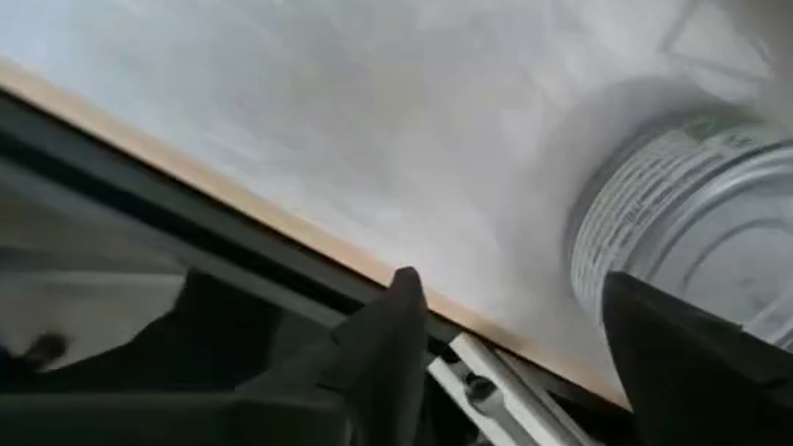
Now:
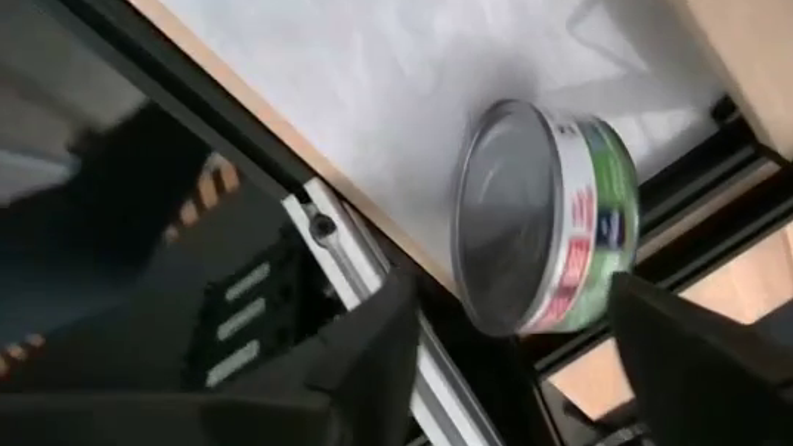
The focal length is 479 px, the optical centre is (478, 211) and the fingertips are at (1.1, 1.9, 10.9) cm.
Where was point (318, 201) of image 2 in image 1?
[469, 361]
